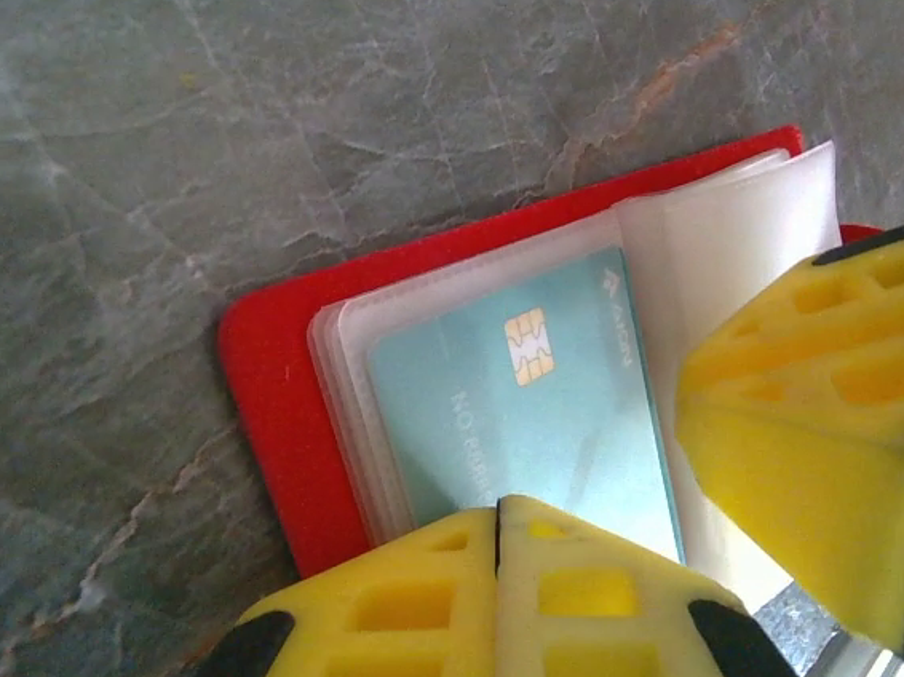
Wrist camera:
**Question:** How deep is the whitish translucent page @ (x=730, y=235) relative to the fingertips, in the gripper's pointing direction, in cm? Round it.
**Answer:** 5

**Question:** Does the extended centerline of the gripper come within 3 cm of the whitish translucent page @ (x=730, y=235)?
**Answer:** No

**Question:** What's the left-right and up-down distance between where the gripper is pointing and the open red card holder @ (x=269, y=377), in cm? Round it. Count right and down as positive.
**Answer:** (-3, -3)

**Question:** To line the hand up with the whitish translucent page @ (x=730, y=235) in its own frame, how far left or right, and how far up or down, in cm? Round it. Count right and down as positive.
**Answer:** (5, -3)

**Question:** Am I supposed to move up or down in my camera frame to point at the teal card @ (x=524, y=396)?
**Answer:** up

